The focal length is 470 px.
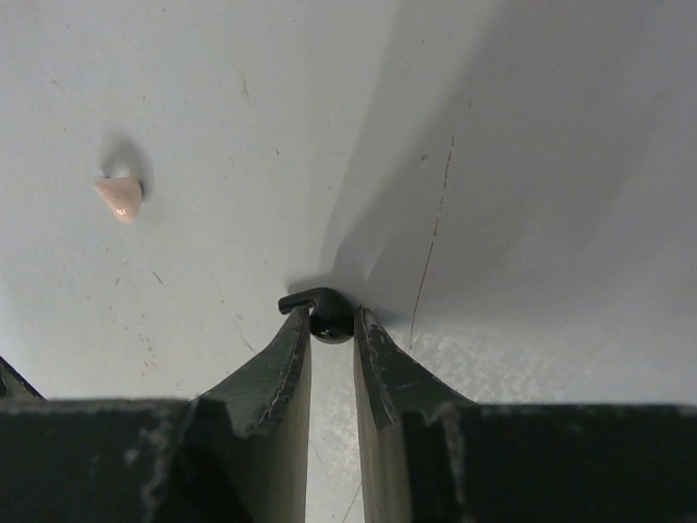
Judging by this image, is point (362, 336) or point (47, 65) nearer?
point (362, 336)

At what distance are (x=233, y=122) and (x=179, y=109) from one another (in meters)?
0.025

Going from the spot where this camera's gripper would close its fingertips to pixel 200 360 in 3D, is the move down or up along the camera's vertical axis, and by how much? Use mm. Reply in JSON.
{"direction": "down", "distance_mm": 29}

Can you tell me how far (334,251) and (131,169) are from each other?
0.097 m

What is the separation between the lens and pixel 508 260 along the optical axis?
4.62 inches

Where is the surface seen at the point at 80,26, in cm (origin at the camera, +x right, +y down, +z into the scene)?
(-9.7, -8.5, 16.5)

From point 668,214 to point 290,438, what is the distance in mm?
85

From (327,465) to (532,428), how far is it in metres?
0.186

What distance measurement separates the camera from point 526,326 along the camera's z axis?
122 millimetres

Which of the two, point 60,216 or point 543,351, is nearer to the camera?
point 543,351

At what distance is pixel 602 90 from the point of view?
0.092 meters

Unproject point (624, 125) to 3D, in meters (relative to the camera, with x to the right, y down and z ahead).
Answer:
(0.054, -0.026, 0.092)

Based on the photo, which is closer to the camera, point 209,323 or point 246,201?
point 246,201

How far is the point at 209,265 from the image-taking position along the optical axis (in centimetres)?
18.4

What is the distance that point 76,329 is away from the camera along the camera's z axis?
289 mm

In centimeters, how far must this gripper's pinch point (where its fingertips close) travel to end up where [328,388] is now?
4.2

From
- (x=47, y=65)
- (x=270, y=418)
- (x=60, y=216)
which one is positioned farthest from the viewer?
(x=60, y=216)

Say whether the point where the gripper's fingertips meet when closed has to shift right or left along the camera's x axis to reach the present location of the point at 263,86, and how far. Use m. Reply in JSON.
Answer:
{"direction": "left", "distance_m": 0.020}

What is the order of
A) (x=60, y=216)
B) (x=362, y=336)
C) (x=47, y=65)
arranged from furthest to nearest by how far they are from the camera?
(x=60, y=216)
(x=47, y=65)
(x=362, y=336)

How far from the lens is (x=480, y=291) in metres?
0.125

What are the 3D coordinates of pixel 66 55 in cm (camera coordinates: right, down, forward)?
(-10.9, -8.0, 17.6)

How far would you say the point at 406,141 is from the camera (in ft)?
0.386

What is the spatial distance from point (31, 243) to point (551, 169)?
286mm

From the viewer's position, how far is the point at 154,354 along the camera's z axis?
0.245 m

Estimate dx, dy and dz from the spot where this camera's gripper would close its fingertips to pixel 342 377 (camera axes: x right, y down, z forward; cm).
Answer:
(0.2, 2.4, 2.1)

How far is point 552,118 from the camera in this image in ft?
0.323

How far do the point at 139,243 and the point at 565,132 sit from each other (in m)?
0.176
